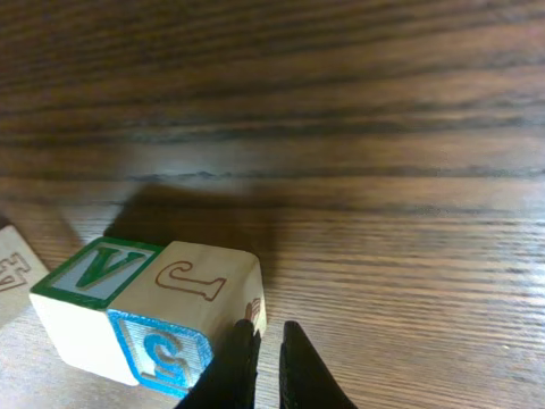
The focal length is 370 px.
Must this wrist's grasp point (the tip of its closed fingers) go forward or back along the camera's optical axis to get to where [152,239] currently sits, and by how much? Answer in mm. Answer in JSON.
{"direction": "forward", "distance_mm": 23}

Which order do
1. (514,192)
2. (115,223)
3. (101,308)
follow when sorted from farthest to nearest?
1. (115,223)
2. (101,308)
3. (514,192)

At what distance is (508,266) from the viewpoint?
3.21 inches

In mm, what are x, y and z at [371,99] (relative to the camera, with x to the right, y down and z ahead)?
(20, -21, 74)

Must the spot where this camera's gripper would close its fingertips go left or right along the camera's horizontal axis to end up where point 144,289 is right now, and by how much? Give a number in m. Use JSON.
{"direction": "left", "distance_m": 0.032}

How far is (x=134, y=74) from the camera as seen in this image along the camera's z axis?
0.09 metres

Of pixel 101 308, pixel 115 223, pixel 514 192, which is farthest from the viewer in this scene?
pixel 115 223

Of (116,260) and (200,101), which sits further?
(116,260)

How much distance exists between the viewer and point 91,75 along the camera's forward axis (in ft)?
0.31

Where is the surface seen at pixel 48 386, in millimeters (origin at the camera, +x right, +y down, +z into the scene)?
(-134, 109, 216)

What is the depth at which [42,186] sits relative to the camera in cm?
12.5

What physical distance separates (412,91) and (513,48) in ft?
0.06

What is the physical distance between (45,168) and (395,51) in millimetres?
112

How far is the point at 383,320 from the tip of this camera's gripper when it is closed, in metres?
0.03

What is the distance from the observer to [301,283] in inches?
4.14

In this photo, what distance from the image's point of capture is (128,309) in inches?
3.66

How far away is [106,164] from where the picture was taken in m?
0.11

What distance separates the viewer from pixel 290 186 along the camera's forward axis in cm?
9.1

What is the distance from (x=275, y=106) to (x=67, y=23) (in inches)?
2.27

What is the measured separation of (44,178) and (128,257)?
0.04m

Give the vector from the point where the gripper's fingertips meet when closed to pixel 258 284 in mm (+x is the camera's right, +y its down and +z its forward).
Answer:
(-2, -11, 12)

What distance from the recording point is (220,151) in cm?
9.3

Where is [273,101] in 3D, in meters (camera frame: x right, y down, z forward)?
(0.000, -0.023, 0.082)

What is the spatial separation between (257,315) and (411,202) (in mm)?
55

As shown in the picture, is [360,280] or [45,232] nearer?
[360,280]

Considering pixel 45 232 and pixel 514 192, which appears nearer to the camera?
pixel 514 192
